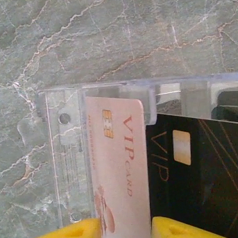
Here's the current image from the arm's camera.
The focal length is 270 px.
### sideways + vertical offset from gripper axis to the pink card at [118, 171]
Report lengths in cm. Format: JSON Count right and down as positive.
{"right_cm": -0.3, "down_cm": -1.4}

### Checking: how far is the pink card at [118, 171] from my camera right now? Report lengths in cm. Format: JSON
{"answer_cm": 10.0}

